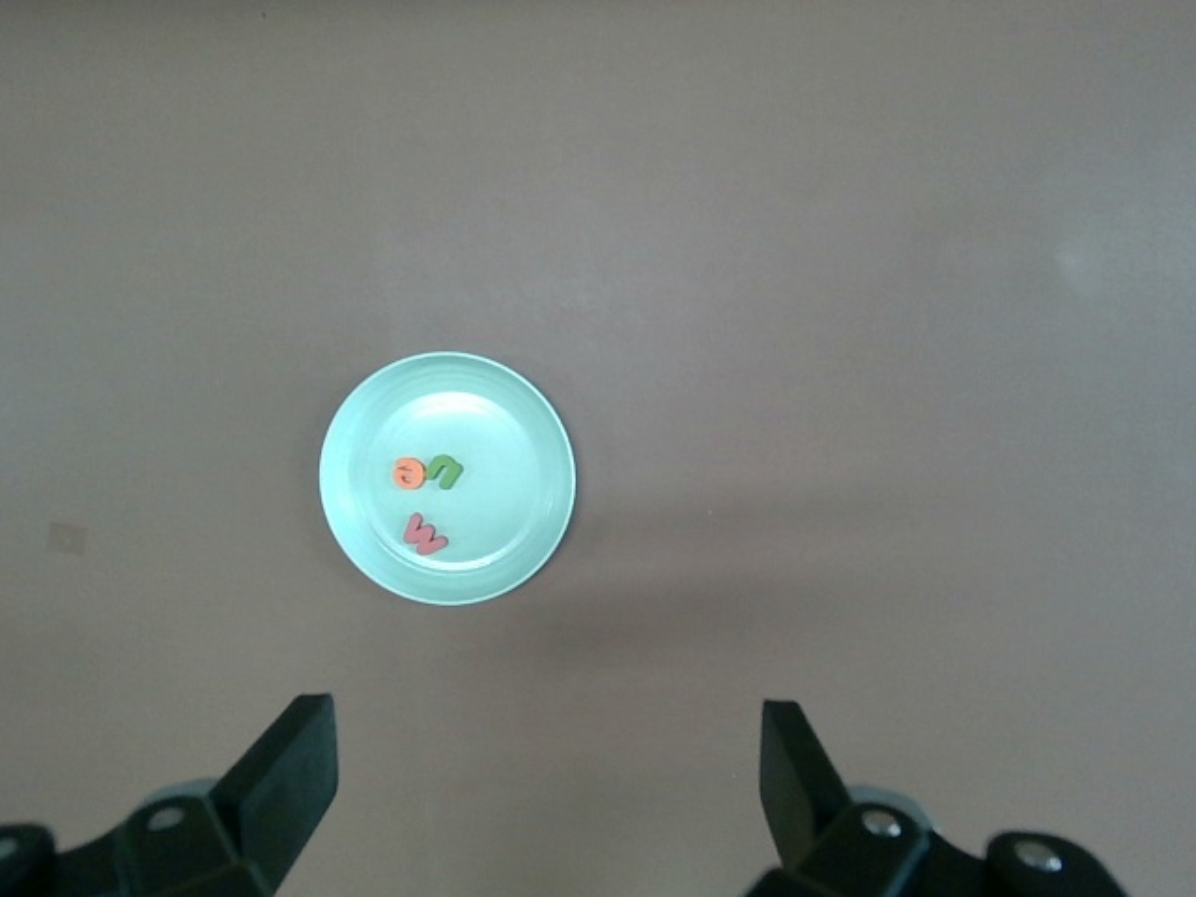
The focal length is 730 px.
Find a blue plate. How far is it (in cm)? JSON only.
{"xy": [445, 458], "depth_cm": 58.0}
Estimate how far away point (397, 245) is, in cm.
57.0
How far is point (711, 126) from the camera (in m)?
0.563
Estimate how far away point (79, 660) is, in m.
0.596
